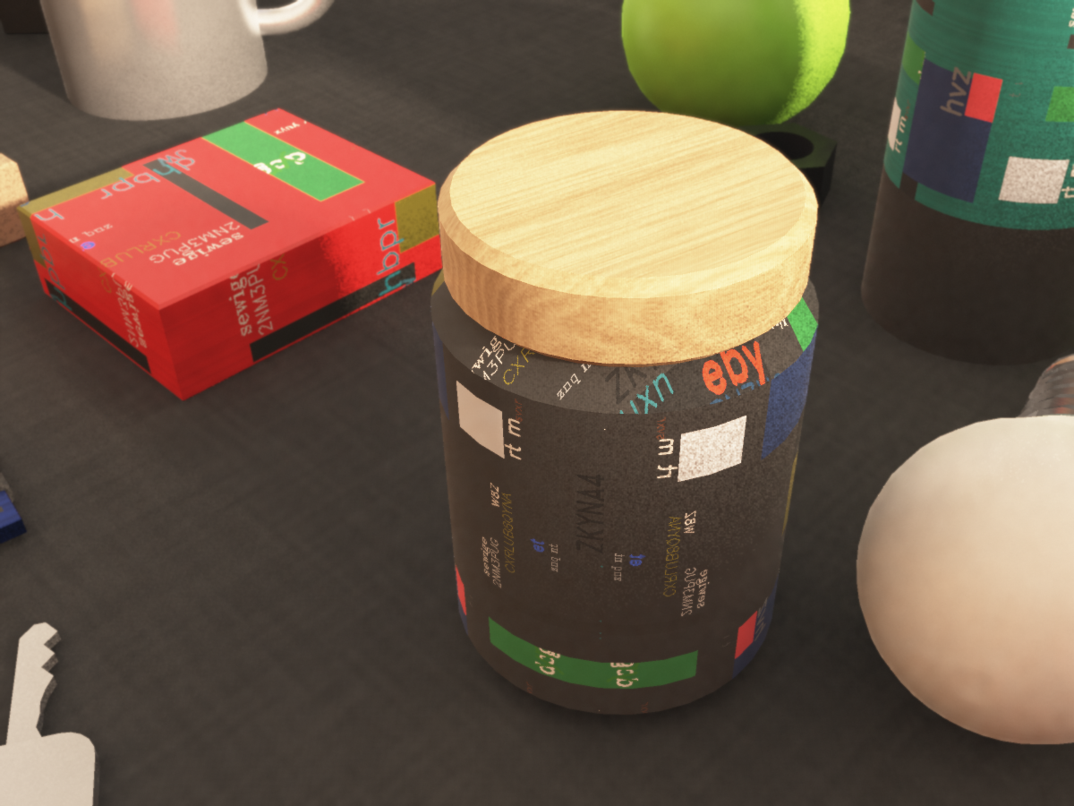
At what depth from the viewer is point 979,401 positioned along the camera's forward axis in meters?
0.28

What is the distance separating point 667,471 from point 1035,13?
0.481 ft

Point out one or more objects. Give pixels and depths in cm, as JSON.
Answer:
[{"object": "jar", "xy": [622, 399], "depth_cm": 16.4}]

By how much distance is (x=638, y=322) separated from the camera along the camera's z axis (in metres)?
0.16

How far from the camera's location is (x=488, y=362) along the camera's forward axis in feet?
0.56

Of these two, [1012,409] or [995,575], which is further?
[1012,409]

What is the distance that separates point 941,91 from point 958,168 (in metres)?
0.02

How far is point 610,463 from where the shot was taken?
17.0 cm

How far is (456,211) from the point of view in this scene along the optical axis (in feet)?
0.56

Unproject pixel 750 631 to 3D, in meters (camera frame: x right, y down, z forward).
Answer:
(0.039, 0.042, 0.209)

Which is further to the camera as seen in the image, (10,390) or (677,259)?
(10,390)

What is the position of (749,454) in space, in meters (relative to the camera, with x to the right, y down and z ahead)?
(0.033, 0.008, 0.176)

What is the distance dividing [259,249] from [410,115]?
0.496ft

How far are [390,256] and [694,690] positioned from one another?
6.46 inches

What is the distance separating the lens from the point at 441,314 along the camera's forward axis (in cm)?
18.2

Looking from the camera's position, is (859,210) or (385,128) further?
(385,128)

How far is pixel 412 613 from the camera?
0.769 ft

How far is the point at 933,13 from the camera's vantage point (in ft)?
0.86
